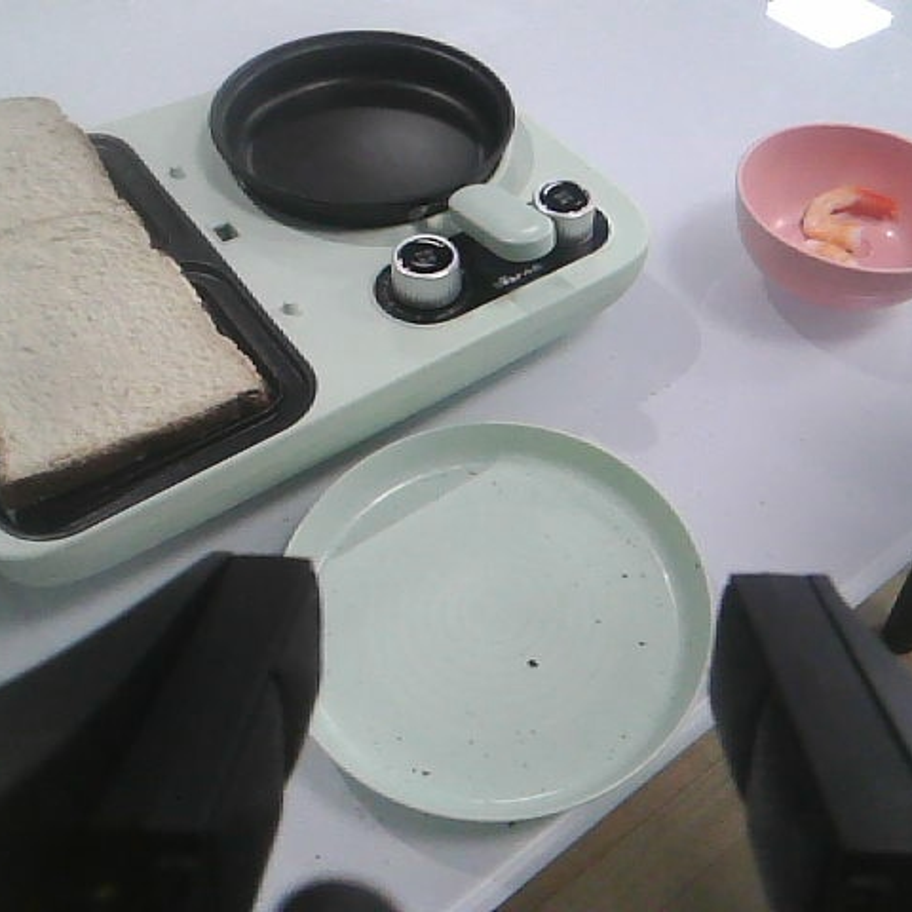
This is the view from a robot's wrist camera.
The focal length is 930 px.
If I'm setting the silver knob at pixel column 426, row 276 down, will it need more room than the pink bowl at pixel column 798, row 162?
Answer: no
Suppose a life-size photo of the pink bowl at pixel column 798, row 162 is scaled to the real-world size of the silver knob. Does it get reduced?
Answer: yes
